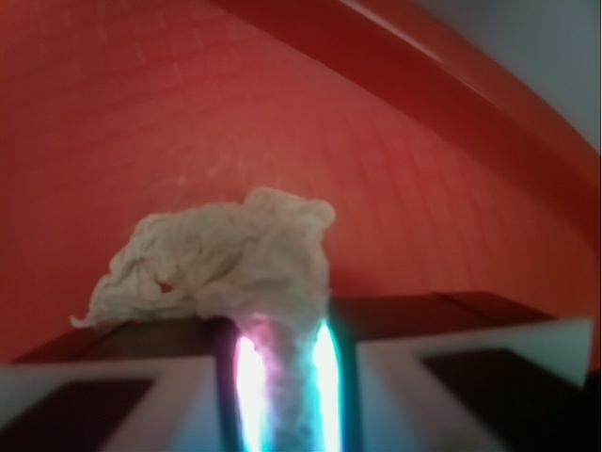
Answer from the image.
From the camera's point of view, which is nearer: the point at [508, 49] or the wad at [226, 260]? Answer: the wad at [226, 260]
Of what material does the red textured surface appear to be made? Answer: Plastic, it appears
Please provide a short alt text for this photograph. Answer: A gripper holds a crumpled, off-white piece of thin material above a red textured surface.
quick q: the point at [28, 265] under 6.5 cm from the cam? Answer: no
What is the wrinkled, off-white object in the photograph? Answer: A crumpled tissue or similar wad
Kindly provide the distance between the point at [191, 91] and the point at [508, 49]. Answer: 11 cm
